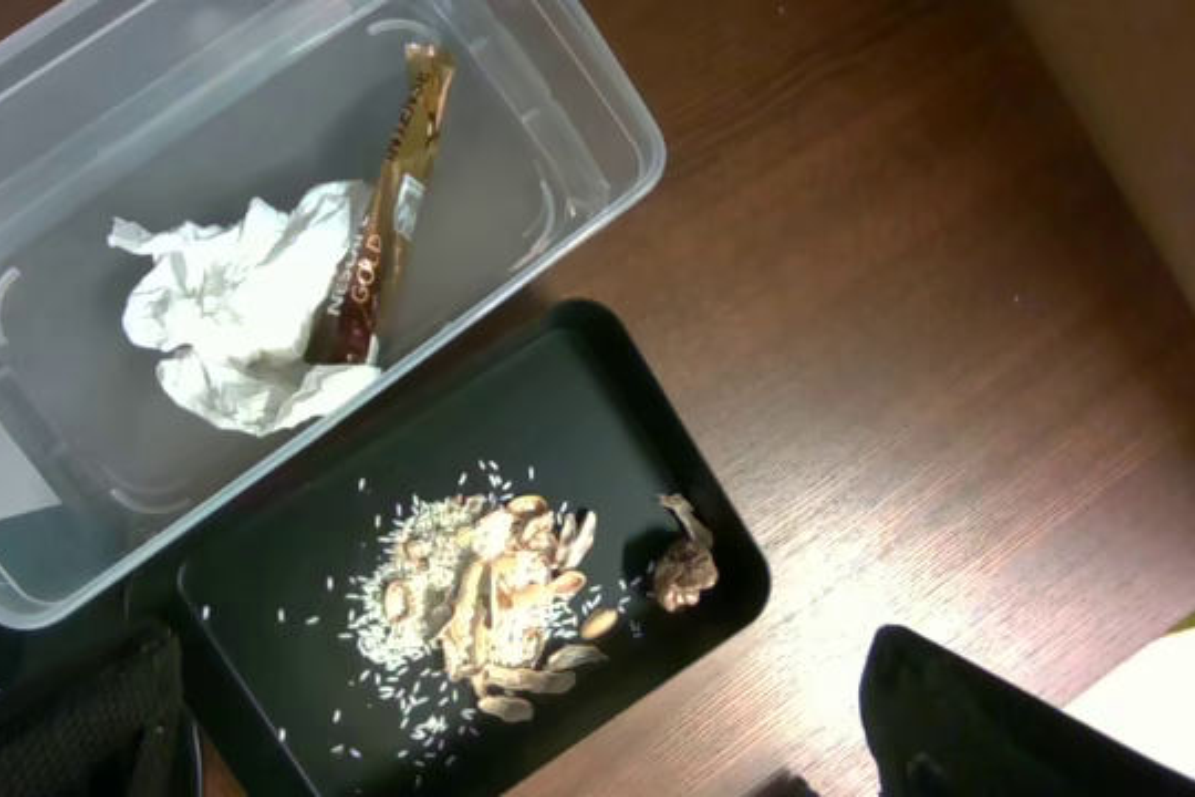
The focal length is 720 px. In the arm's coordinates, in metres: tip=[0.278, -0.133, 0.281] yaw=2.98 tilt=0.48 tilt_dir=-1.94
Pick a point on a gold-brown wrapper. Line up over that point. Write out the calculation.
Gold-brown wrapper: pixel (352, 311)
Going straight down, the gripper lands at: (459, 486)
Gap right in the picture ≈ -0.050 m
Gap up in the picture ≈ 0.085 m
Picture right, in the arm's axes = (cos(yaw), sin(yaw)) = (cos(2.98), sin(2.98)) = (-0.987, 0.161)
Picture up, in the arm's axes = (-sin(yaw), cos(yaw)) = (-0.161, -0.987)
Move = gap right × picture right + gap up × picture up = -0.050 × (-0.987, 0.161) + 0.085 × (-0.161, -0.987) = (0.036, -0.092) m
Target = tip + move = (0.278, -0.133) + (0.036, -0.092) = (0.314, -0.225) m
Length of the move = √(0.036² + (-0.092)²) = 0.099 m
Lined up to begin with (within 0.02 m)? 0.099 ≥ 0.02, so no
